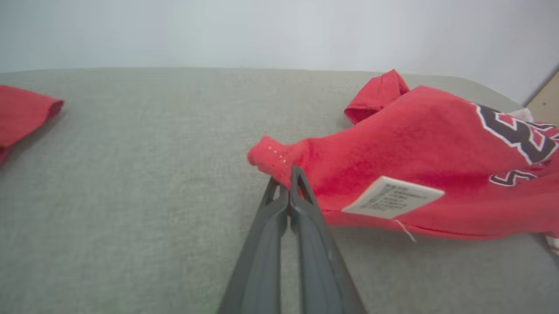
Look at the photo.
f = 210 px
Question: Is the surface at (x=154, y=224) at less than 0.08 metres from the camera? Return a boolean.
Answer: false

Question: Find the real distance, not the image one, between the surface at (x=266, y=94) and the surface at (x=428, y=244). (Unit: meters)
Answer: Roughly 0.236 metres in a straight line.

Question: Distance from the surface at (x=154, y=224) to the surface at (x=126, y=247) (meters)?
Answer: About 0.019 metres, straight-line.

Question: How far is the surface at (x=126, y=247) from me, looking through this camera (meters)?
Answer: It's roughly 0.125 metres from the lens.

